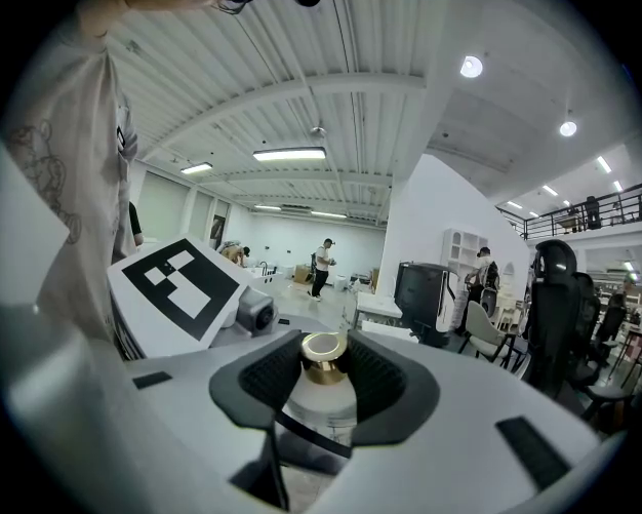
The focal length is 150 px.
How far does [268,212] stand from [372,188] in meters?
3.855

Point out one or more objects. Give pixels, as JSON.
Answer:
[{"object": "bottle", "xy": [323, 402]}]

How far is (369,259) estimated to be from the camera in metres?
5.025

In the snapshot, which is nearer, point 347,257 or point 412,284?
point 412,284

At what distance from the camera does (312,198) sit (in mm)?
4614

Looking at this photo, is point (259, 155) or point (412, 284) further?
point (259, 155)

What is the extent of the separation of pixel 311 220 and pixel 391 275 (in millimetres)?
3743

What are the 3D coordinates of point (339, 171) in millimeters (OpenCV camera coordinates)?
(367, -1662, 2791)

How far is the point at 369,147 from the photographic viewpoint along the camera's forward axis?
6.333ft

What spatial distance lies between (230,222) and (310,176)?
416.4 centimetres

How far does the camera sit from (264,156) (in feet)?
6.741

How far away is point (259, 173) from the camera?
3.248 metres

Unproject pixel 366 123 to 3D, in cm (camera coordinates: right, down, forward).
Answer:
(55.0, -162.5, 150.2)

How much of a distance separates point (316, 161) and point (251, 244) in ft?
13.766

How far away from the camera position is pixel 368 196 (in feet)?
12.076

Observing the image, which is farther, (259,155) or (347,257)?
(347,257)

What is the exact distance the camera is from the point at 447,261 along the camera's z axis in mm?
2458

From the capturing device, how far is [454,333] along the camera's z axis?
6.552ft
